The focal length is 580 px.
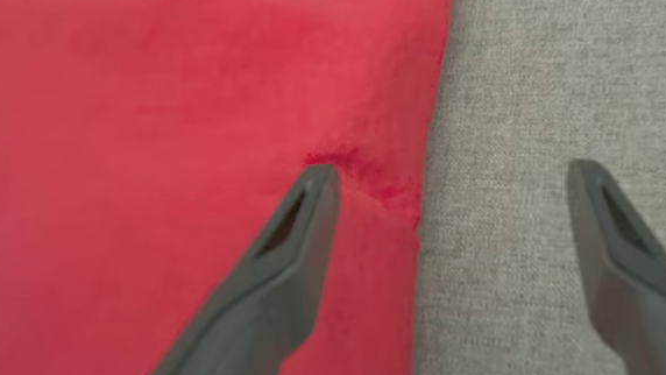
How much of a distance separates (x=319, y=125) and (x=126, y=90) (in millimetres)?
64

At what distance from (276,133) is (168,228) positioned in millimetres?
33

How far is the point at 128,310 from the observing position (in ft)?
0.45

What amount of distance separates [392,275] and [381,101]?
40 mm

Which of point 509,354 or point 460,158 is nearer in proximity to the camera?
point 509,354

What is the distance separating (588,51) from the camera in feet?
0.48

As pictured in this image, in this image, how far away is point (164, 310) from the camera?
5.26 inches

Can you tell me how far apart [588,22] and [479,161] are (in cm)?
5.2

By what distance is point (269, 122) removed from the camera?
5.54 inches

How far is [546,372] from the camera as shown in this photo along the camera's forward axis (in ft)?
0.39

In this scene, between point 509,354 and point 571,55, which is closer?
point 509,354

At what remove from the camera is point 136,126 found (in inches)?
6.31

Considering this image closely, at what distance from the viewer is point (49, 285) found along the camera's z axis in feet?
0.50

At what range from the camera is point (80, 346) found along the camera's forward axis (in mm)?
142

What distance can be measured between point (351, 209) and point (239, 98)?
0.05 meters

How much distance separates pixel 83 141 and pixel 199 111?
0.119 ft

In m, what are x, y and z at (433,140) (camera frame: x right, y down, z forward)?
(0.027, -0.013, 0.154)

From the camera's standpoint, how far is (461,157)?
0.15 metres

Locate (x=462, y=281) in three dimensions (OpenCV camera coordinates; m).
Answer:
(0.031, 0.022, 0.135)

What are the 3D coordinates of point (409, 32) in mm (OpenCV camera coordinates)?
(19, -40, 144)
